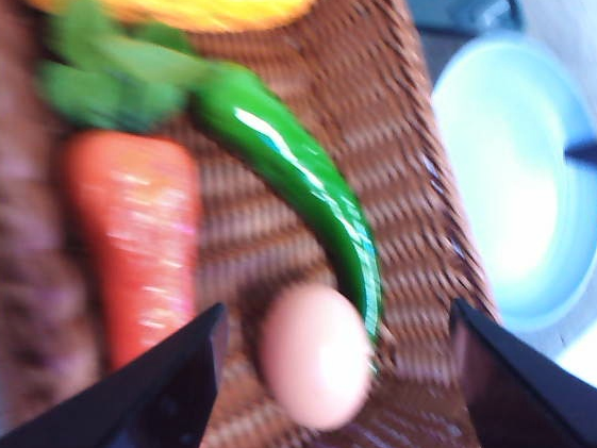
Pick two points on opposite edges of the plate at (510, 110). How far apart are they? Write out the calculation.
Real size ≈ 23.4 cm
Opposite edges: (486, 38), (573, 303)
Size in pixels = √((573 - 486)² + (303 - 38)²) = 279 px
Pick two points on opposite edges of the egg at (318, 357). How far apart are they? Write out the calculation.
Real size ≈ 4.6 cm
Opposite edges: (260, 357), (370, 357)
Size in pixels = 370 - 260 = 110 px
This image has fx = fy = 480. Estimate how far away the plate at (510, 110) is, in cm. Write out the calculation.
Depth = focal length · real size / size in pixels = 480 · 23.4 / 279 = 40.3 cm
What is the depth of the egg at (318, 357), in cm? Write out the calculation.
Depth = focal length · real size / size in pixels = 480 · 4.6 / 110 = 20.1 cm
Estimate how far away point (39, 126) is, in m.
0.15
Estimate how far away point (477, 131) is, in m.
0.38
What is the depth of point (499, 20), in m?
0.44
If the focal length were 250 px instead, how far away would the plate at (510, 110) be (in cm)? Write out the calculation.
Depth = focal length · real size / size in pixels = 250 · 23.4 / 279 = 21.0 cm
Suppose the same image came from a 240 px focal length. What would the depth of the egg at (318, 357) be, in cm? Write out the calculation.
Depth = focal length · real size / size in pixels = 240 · 4.6 / 110 = 10.0 cm
